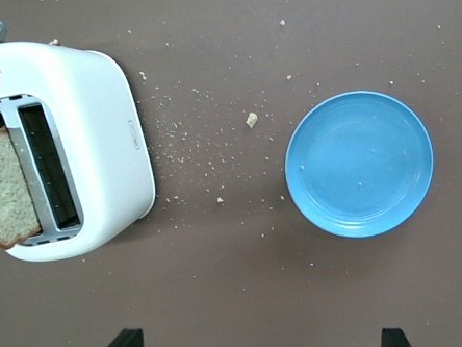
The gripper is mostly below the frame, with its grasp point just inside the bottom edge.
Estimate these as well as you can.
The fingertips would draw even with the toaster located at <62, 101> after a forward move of 9.3 inches.
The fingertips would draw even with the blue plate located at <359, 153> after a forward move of 15.6 inches.
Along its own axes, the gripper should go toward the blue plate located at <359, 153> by 4.1 inches to the right and 2.8 inches up.
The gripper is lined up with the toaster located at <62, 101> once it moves 8.3 inches to the left and 4.8 inches up.
